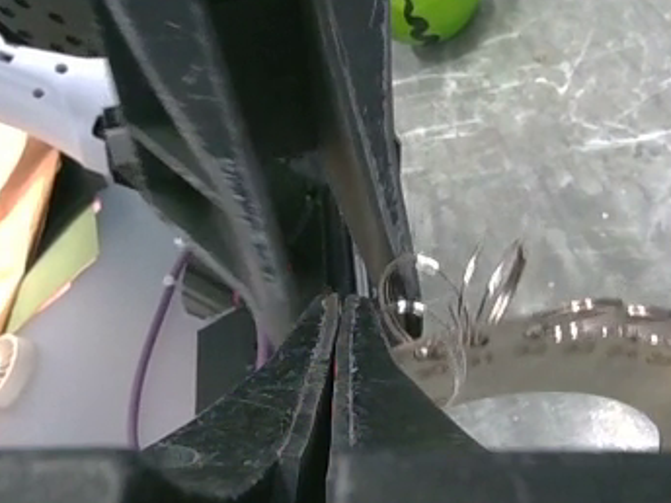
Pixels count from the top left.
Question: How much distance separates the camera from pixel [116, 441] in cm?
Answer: Roughly 54.3 centimetres.

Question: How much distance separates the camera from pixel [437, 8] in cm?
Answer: Roughly 47.8 centimetres.

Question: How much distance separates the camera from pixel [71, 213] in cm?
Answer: Roughly 74.2 centimetres.

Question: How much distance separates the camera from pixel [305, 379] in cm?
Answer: Roughly 10.1 centimetres.

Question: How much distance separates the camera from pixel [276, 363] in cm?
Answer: Roughly 10.8 centimetres.

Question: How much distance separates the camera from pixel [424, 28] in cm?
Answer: Roughly 48.7 centimetres.

